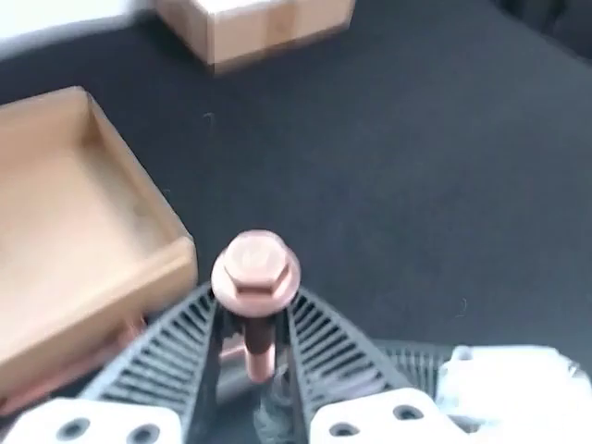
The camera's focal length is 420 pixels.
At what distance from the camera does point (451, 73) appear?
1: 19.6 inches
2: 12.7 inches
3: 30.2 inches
1
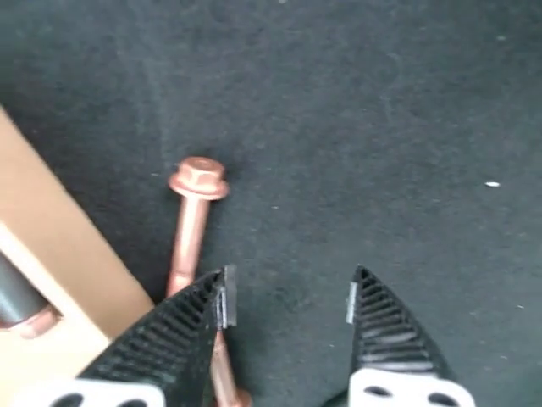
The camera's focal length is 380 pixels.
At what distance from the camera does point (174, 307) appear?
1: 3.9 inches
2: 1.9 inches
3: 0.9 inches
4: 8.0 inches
1
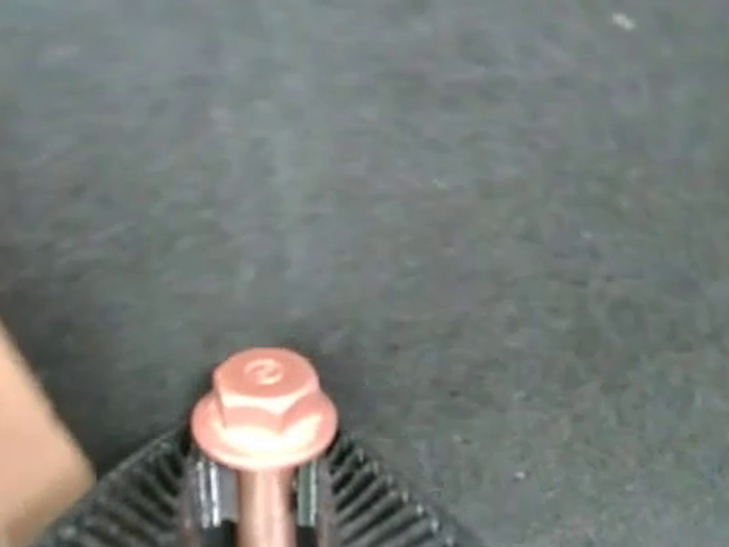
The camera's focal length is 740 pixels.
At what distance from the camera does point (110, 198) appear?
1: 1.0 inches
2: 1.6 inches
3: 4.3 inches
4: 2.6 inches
3
